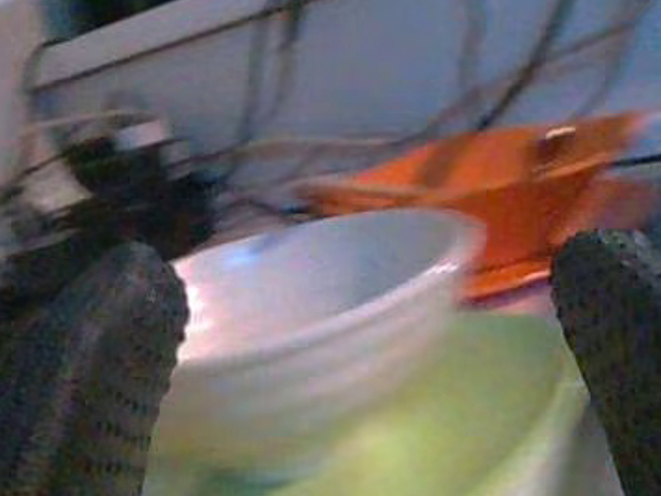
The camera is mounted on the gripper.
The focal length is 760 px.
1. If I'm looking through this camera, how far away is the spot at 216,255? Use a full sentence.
Measured from the camera, the spot at 216,255 is 354 millimeters away.
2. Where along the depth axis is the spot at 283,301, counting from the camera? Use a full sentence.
The distance from the camera to the spot at 283,301 is 337 millimeters.
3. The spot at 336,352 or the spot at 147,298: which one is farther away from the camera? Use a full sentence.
Between the spot at 336,352 and the spot at 147,298, the one lying at greater depth is the spot at 336,352.
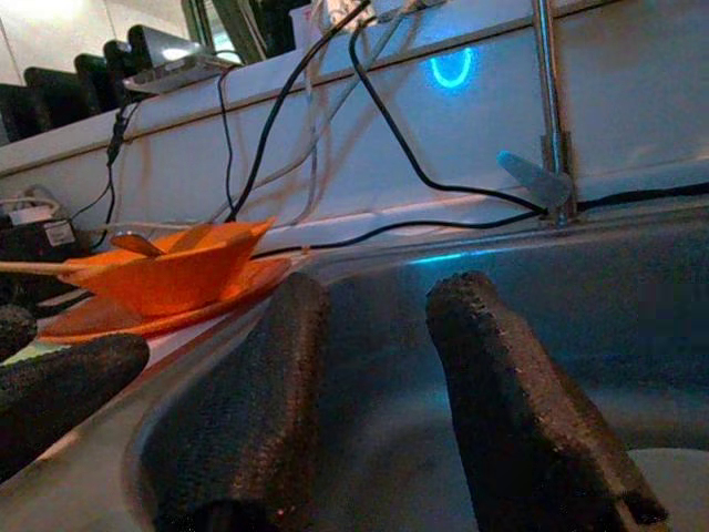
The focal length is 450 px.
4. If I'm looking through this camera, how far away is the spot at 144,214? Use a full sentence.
Measured from the camera, the spot at 144,214 is 648 millimeters away.
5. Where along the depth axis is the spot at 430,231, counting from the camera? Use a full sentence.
The distance from the camera to the spot at 430,231 is 516 millimeters.
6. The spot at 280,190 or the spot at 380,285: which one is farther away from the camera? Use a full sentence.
Between the spot at 280,190 and the spot at 380,285, the one lying at greater depth is the spot at 280,190.
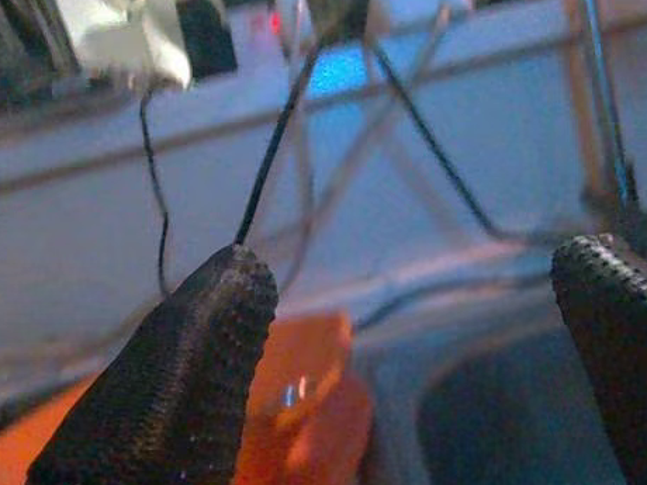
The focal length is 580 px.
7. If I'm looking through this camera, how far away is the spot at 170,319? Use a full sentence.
Measured from the camera, the spot at 170,319 is 83 millimeters away.
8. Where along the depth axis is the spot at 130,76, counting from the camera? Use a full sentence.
The distance from the camera to the spot at 130,76 is 431 millimeters.
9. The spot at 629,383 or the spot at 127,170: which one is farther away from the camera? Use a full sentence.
Between the spot at 629,383 and the spot at 127,170, the one lying at greater depth is the spot at 127,170.
